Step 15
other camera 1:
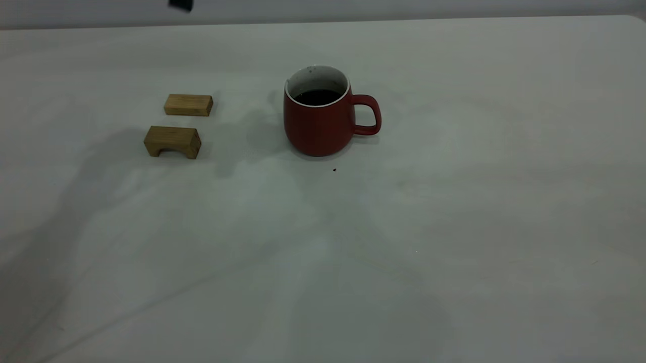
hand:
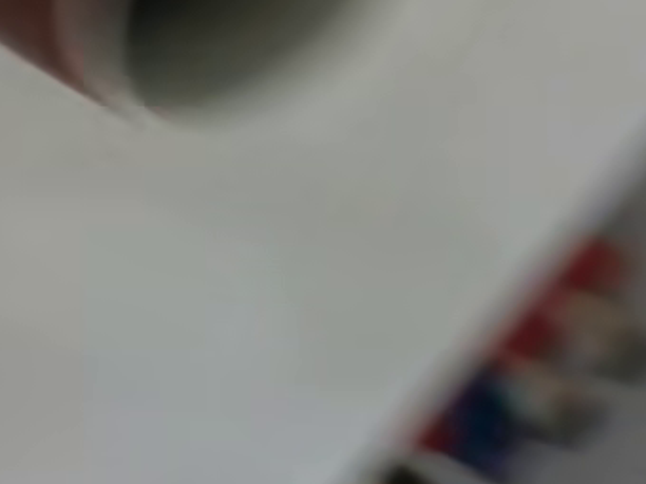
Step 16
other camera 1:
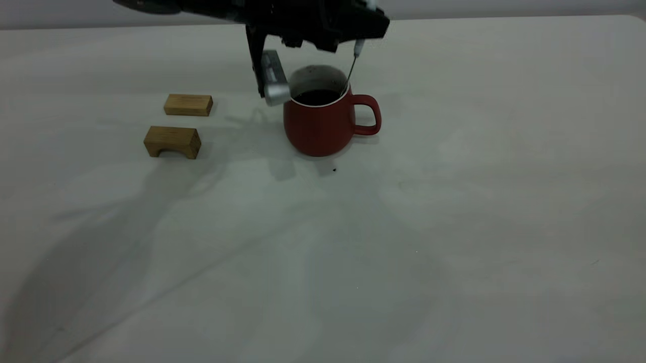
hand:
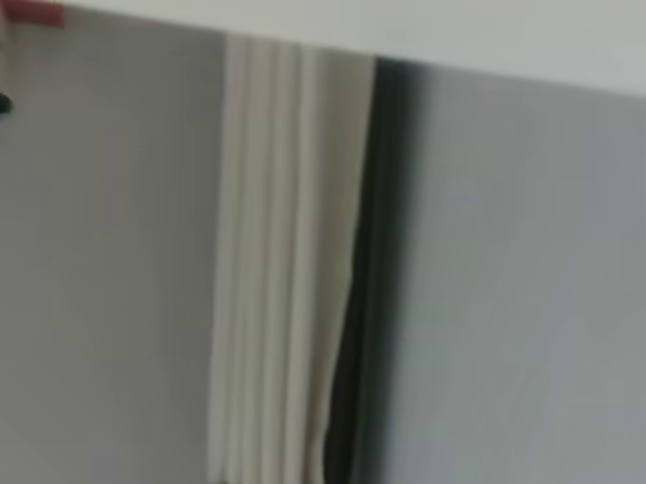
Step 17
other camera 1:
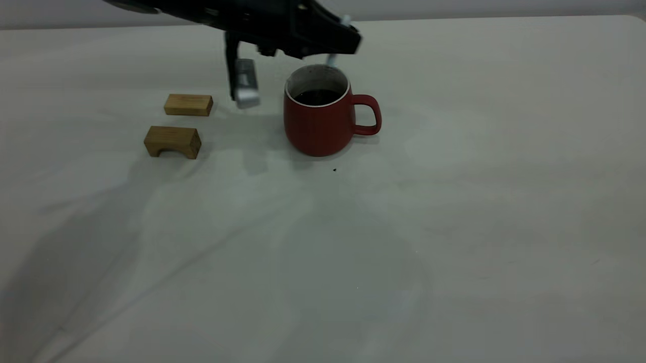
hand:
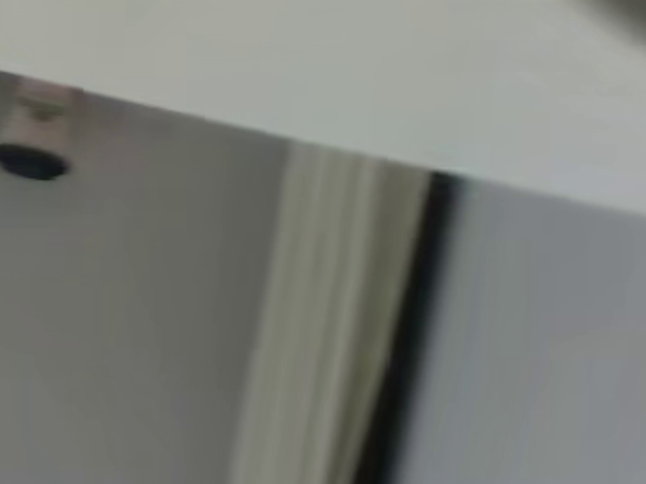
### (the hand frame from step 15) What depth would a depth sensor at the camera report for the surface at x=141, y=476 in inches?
21.4 inches

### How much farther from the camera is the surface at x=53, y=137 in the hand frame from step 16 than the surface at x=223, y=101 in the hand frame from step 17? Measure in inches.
32.8 inches

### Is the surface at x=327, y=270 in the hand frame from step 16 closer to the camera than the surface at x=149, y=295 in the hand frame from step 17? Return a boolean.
true

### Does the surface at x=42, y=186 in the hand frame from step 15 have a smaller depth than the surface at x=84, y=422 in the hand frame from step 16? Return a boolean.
true

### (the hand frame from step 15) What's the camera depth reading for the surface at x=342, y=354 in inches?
24.6 inches

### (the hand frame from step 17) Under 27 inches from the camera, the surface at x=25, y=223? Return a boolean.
false

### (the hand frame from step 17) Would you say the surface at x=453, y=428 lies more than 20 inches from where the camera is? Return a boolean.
true

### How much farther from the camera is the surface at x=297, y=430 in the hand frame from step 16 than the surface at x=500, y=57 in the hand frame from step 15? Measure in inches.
25.1 inches

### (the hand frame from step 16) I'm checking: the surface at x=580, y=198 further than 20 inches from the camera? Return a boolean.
true

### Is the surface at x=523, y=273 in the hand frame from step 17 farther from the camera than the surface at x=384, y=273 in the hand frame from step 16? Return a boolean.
false

